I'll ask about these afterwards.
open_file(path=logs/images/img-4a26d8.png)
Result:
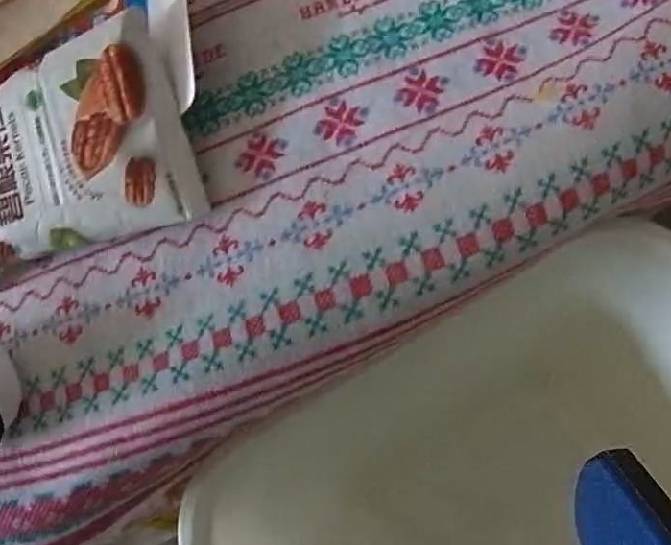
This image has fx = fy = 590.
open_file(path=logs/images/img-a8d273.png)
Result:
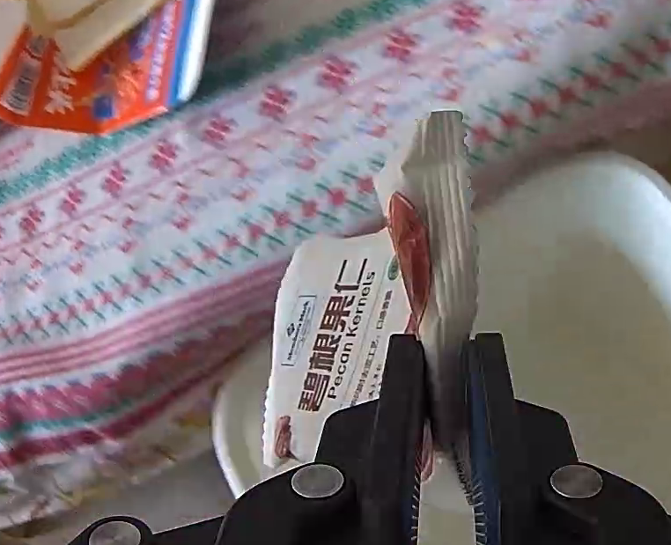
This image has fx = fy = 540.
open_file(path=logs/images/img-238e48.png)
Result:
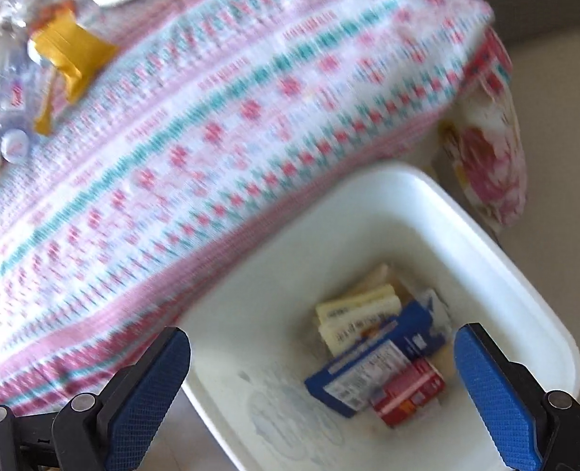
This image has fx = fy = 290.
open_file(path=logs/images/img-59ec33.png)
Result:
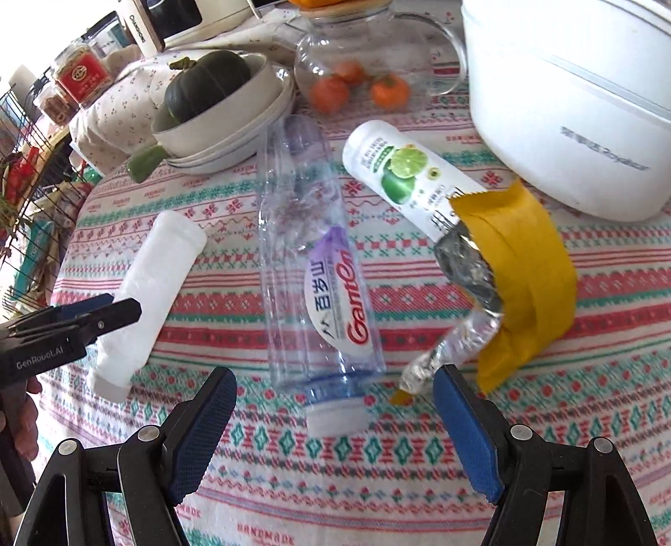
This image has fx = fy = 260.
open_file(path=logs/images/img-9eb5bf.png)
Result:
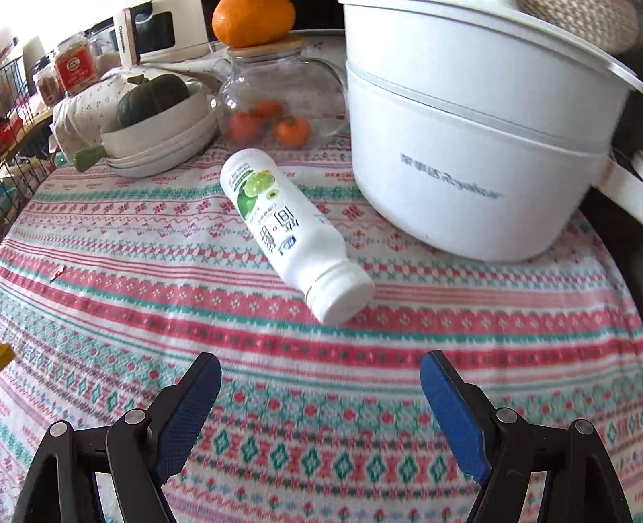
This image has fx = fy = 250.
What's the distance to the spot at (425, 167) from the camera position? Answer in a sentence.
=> From the lens, the spot at (425, 167) is about 163 mm away.
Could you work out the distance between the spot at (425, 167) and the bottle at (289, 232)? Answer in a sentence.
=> The direct distance between the spot at (425, 167) and the bottle at (289, 232) works out to 94 mm.
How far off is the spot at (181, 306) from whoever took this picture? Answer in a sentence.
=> In camera coordinates, the spot at (181, 306) has a depth of 193 mm.
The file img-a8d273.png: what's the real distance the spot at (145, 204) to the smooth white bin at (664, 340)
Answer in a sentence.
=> The 3D distance between the spot at (145, 204) and the smooth white bin at (664, 340) comes to 278 mm.
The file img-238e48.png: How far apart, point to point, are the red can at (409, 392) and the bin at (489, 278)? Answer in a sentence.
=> The Euclidean distance from the red can at (409, 392) to the bin at (489, 278) measures 195 mm.
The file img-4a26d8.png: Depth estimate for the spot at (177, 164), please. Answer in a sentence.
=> Looking through the camera, the spot at (177, 164) is about 213 mm away.
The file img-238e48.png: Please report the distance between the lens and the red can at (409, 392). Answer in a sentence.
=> The z-distance from the camera to the red can at (409, 392) is 328 mm.
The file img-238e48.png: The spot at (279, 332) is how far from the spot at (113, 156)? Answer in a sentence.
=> Going straight from the spot at (113, 156) to the spot at (279, 332) covers 236 mm.
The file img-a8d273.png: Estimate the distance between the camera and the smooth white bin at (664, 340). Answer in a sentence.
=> From where the picture was taken, the smooth white bin at (664, 340) is about 319 mm away.
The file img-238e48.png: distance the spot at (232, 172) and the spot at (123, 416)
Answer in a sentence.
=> The spot at (232, 172) and the spot at (123, 416) are 151 mm apart.
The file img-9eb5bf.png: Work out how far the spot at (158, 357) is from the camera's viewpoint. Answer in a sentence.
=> The picture puts the spot at (158, 357) at a depth of 170 mm.
